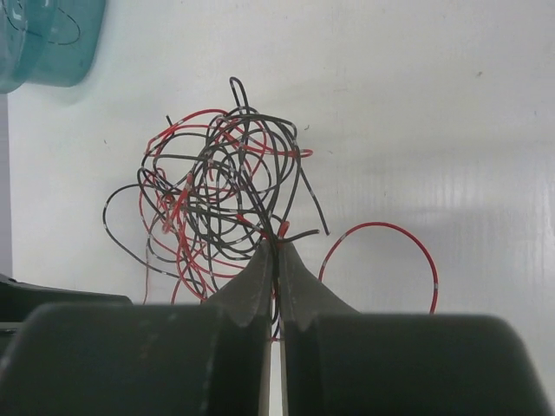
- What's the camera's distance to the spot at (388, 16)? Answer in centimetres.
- 23.4 cm
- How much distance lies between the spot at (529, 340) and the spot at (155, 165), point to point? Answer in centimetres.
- 34.5 cm
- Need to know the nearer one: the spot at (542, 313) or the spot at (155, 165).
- the spot at (542, 313)
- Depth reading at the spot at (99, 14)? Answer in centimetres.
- 38.9 cm
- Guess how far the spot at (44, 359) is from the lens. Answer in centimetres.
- 3.0 cm
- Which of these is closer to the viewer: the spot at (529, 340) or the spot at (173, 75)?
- the spot at (529, 340)
